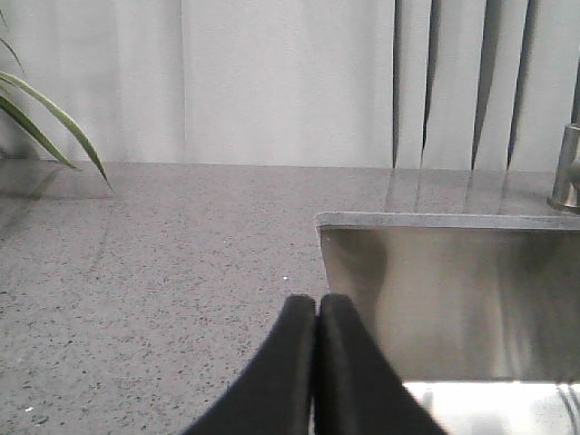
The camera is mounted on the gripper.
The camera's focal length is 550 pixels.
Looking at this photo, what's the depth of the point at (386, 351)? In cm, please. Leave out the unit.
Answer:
39
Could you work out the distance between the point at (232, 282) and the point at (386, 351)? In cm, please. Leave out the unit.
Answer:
12
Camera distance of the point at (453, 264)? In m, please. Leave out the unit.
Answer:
0.52
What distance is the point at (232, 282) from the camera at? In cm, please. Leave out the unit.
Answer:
42
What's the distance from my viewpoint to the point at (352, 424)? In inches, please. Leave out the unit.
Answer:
3
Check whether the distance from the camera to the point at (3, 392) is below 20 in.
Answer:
Yes.
